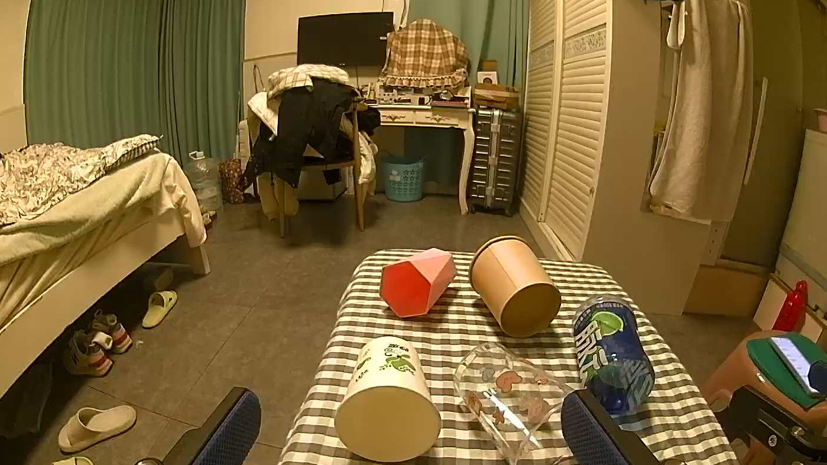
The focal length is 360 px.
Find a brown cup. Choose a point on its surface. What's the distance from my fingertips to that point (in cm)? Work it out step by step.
Where the fingertips would meet: at (410, 381), depth: about 13.1 cm
Brown cup: at (511, 281), depth: about 36.3 cm
Forward = object depth - fingertip depth = 36.3 - 13.1 = 23.2 cm
Right of the fingertips: about 10.3 cm
Down from the fingertips: about -4.0 cm
Straight-line distance = sqrt(forward^2 + right^2 + down^2) = sqrt(23.2^2 + 10.3^2 + (-4.0)^2) = 25.7 cm
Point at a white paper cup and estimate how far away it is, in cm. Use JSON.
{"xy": [386, 415], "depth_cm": 22.8}
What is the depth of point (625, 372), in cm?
25.8
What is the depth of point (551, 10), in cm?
156.3
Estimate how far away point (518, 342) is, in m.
0.378
